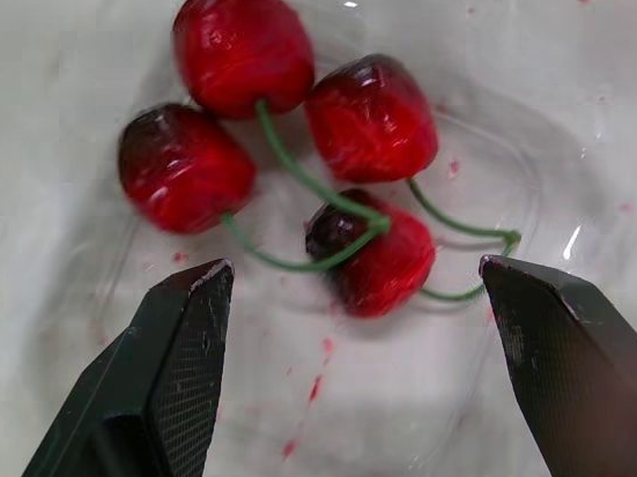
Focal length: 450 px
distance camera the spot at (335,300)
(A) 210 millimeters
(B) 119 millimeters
B
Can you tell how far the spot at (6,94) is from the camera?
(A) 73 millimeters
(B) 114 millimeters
B
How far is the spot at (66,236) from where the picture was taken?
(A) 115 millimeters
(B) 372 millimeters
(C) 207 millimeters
A
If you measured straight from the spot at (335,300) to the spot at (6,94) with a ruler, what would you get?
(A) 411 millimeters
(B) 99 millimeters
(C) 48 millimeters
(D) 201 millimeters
B
